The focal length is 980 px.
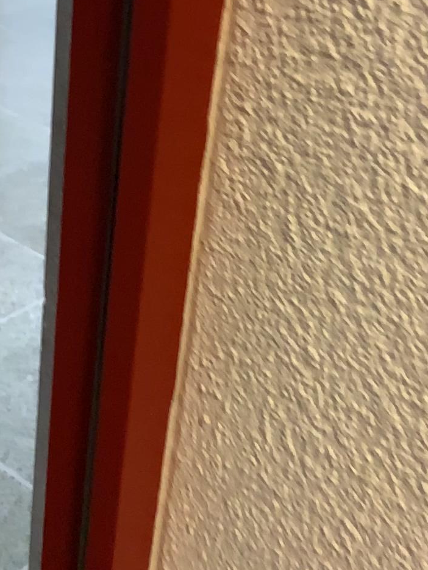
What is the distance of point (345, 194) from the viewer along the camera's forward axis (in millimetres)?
329

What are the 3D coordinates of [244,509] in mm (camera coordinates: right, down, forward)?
(13, 95, 421)

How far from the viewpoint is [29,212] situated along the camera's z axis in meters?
3.23

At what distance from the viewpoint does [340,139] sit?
1.06 ft

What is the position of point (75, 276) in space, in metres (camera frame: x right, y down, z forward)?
(-0.06, 0.00, 0.41)

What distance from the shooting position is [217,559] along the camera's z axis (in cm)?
45

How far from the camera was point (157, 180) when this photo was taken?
345 mm

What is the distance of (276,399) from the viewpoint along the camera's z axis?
38cm

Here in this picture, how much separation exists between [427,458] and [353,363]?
0.13 ft

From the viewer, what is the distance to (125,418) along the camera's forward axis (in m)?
0.42

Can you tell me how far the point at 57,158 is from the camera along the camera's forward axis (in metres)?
0.40

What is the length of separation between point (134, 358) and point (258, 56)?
136 millimetres

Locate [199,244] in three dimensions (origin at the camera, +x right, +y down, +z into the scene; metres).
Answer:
(-0.01, -0.02, 0.38)

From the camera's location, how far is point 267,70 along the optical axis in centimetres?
33
